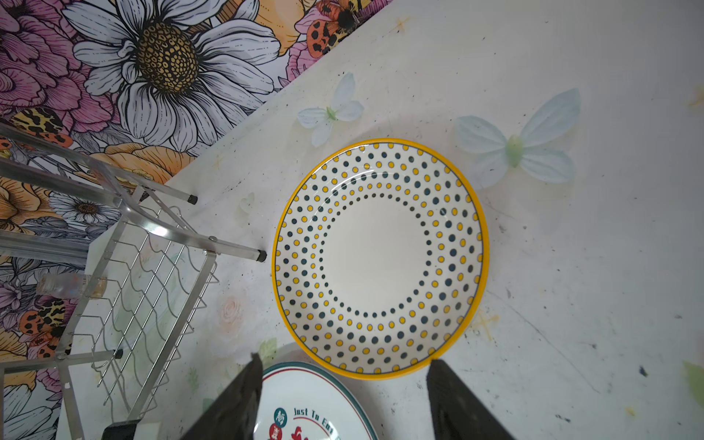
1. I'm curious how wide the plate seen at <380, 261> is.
8.3in
